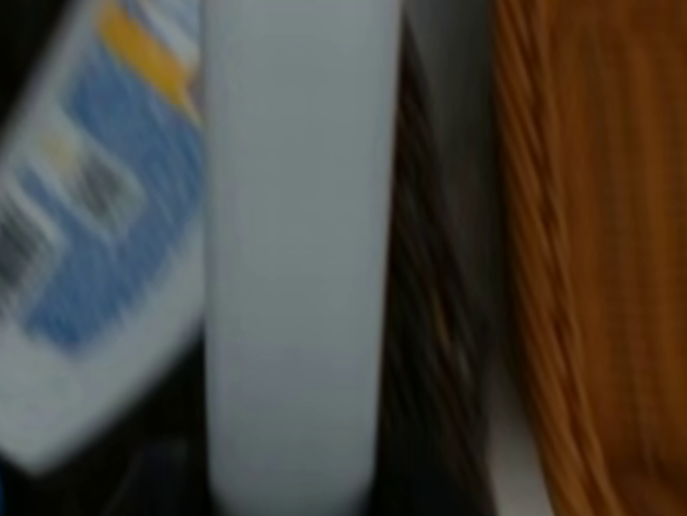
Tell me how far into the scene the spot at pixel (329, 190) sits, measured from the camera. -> 8.9 cm
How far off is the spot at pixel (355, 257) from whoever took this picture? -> 9.3 cm
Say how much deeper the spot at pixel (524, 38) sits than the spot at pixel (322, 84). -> 21.5 cm
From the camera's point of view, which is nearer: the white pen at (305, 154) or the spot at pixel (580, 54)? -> the white pen at (305, 154)
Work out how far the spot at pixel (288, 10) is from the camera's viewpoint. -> 8.0 cm
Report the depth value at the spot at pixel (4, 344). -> 28.0 cm
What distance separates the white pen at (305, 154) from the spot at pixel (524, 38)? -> 22.3 cm
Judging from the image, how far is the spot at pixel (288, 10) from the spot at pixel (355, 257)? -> 2.3 cm
